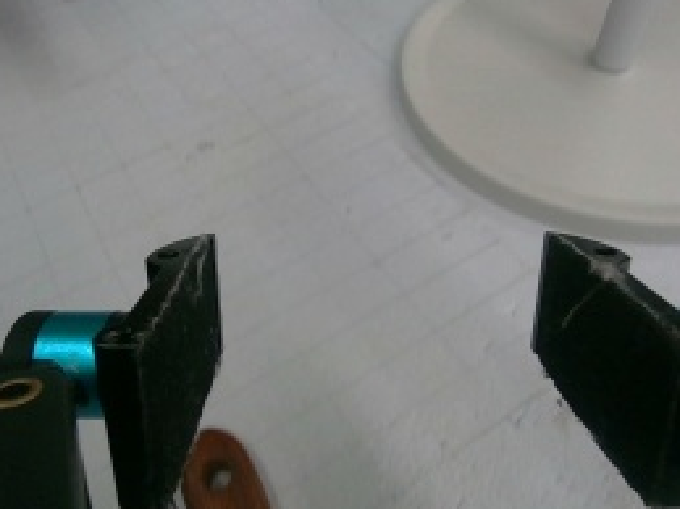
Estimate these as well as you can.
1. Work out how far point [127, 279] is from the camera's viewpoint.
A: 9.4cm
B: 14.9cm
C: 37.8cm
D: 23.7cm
D
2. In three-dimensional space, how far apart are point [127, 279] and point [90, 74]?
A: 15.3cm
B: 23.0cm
A
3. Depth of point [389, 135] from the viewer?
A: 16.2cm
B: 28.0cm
B
